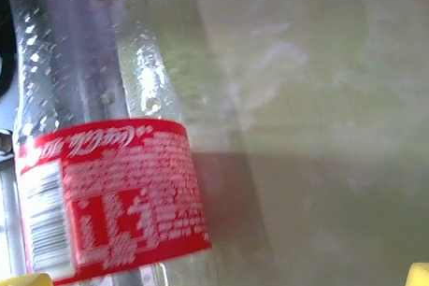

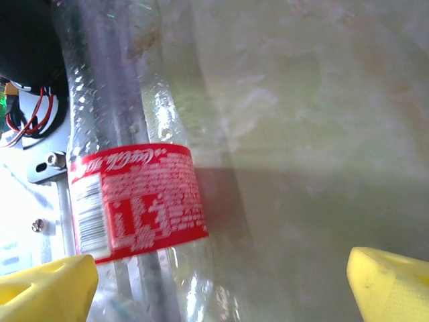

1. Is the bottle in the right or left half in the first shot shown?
Left
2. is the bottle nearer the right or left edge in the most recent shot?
Left
